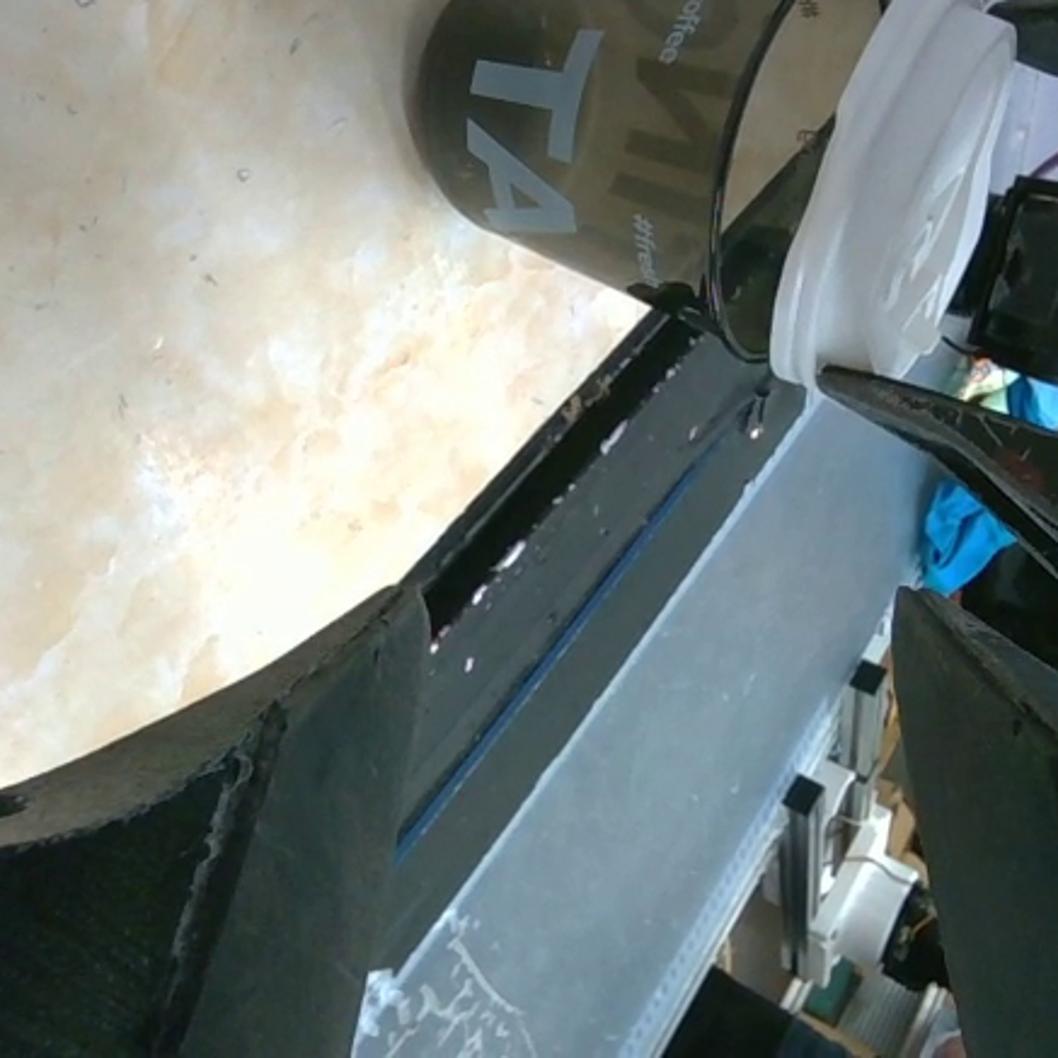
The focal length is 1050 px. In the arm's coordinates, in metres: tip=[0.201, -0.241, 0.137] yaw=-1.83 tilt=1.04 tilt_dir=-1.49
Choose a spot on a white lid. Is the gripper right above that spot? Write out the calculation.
White lid: at (899, 197)
Going straight down, the gripper lands at: (110, 387)
Gap right in the image: about 0.087 m
Gap up in the image: about 0.035 m
Image right, in the arm's axes = (cos(yaw), sin(yaw)) = (cos(-1.83), sin(-1.83)) = (-0.256, -0.967)
Image up, in the arm's axes = (-sin(yaw), cos(yaw)) = (0.967, -0.256)
Move = gap right * image right + gap up * image up = 0.087 * (-0.256, -0.967) + 0.035 * (0.967, -0.256) = (0.012, -0.093) m
New position = tip + move = (0.201, -0.241) + (0.012, -0.093) = (0.213, -0.334) m
Distance to move = sqrt(0.012^2 + (-0.093)^2) = 0.094 m
Lined up (within 0.02 m)? 0.094 >= 0.02, so no
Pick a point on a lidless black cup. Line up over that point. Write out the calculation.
Lidless black cup: at (628, 90)
Going straight down, the gripper lands at: (110, 387)
Gap right in the image: about 0.079 m
Gap up in the image: about 0.049 m
Image right, in the arm's axes = (cos(yaw), sin(yaw)) = (cos(-1.83), sin(-1.83)) = (-0.256, -0.967)
Image up, in the arm's axes = (-sin(yaw), cos(yaw)) = (0.967, -0.256)
Move = gap right * image right + gap up * image up = 0.079 * (-0.256, -0.967) + 0.049 * (0.967, -0.256) = (0.027, -0.089) m
New position = tip + move = (0.201, -0.241) + (0.027, -0.089) = (0.228, -0.330) m
Distance to move = sqrt(0.027^2 + (-0.089)^2) = 0.093 m
Lined up already (within 0.02 m)? 0.093 >= 0.02, so no
